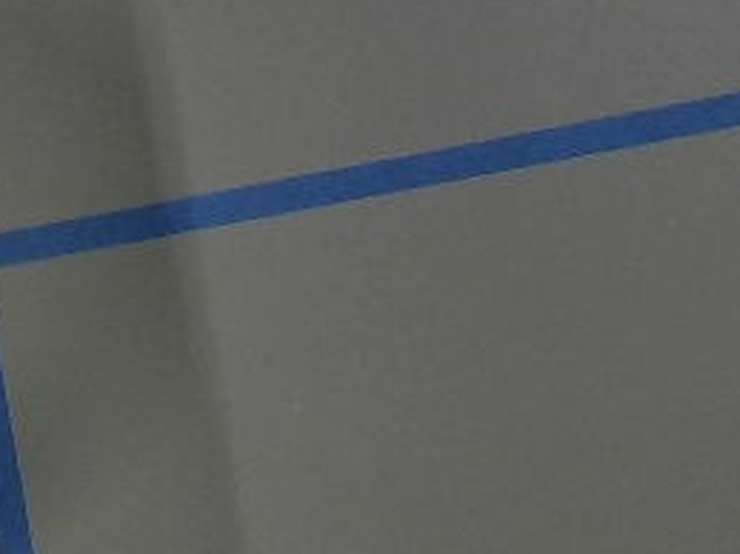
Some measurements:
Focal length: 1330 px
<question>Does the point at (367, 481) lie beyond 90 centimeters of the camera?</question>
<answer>Nope.</answer>
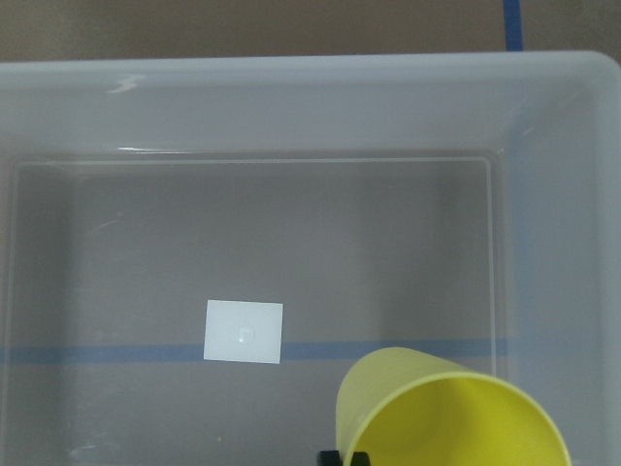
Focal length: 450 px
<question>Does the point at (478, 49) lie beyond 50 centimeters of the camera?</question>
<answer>Nope.</answer>
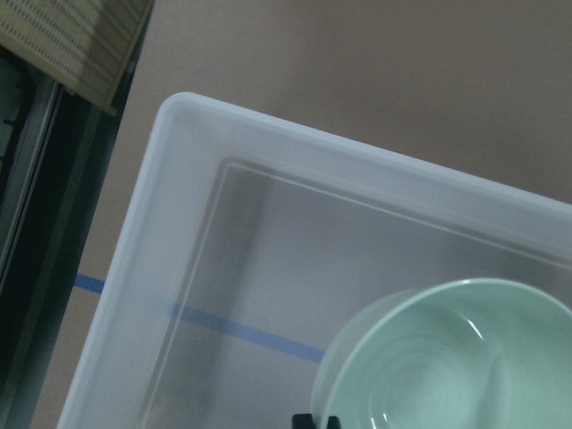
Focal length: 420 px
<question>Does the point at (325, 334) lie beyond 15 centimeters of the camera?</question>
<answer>Yep.</answer>
